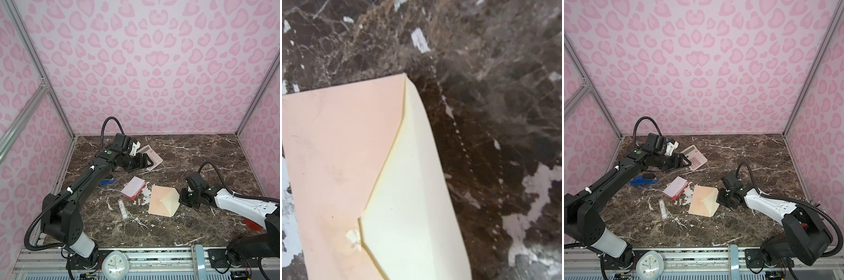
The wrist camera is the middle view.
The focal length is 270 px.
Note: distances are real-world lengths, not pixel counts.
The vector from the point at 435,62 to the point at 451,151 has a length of 39 mm.
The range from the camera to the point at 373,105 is 150 mm.
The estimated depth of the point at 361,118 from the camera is 157 mm.
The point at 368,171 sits 160 mm from the camera.
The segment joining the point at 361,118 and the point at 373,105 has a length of 12 mm.
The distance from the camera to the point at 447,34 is 119 mm.
